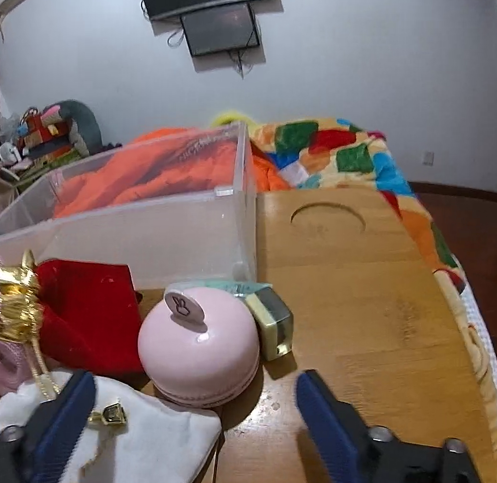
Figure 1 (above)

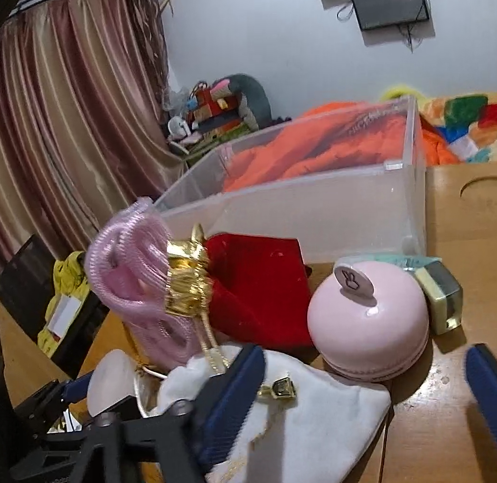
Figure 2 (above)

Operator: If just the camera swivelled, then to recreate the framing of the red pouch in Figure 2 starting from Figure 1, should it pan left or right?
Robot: Left.
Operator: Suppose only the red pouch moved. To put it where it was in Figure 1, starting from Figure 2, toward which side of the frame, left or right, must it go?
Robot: Left.
